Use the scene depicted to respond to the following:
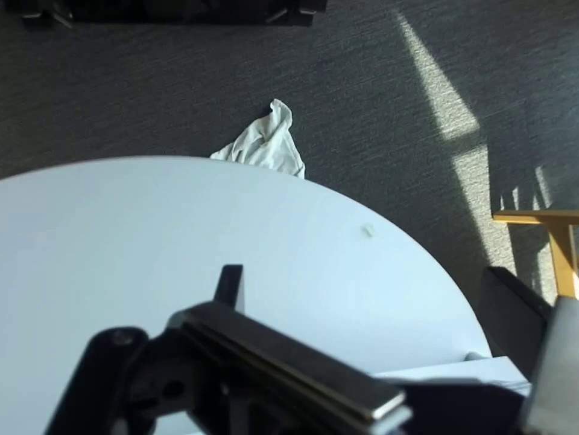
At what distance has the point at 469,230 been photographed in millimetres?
1473

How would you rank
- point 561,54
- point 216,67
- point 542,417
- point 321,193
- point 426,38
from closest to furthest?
point 542,417 < point 321,193 < point 216,67 < point 426,38 < point 561,54

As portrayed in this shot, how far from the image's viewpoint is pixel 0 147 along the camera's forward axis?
42.70 inches

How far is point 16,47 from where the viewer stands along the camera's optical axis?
103.5 cm

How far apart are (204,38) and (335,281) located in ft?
2.737

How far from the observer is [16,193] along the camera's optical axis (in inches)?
16.91

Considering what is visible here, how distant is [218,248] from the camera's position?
0.497 meters

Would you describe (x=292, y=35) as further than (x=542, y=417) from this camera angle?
Yes

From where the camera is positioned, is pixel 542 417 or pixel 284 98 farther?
pixel 284 98

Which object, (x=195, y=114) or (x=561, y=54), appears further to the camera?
(x=561, y=54)

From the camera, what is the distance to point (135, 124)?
1144mm

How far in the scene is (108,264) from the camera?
47.0 centimetres

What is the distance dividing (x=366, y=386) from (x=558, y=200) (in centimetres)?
170.5

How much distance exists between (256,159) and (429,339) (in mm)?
747

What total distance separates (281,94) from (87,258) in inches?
33.79

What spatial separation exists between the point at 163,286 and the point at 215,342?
1.356ft

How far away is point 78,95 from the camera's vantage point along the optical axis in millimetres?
1094

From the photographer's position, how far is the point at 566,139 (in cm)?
146.3

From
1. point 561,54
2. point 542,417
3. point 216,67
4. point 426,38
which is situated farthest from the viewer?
point 561,54

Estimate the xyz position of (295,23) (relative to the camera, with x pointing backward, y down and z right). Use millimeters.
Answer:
(-1145, -500, 14)

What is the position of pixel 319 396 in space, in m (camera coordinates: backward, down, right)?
(-0.078, 0.032, 0.005)

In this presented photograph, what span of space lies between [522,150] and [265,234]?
4.035ft

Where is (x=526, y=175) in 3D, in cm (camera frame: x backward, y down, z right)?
(-146.5, -13.7, 77.4)
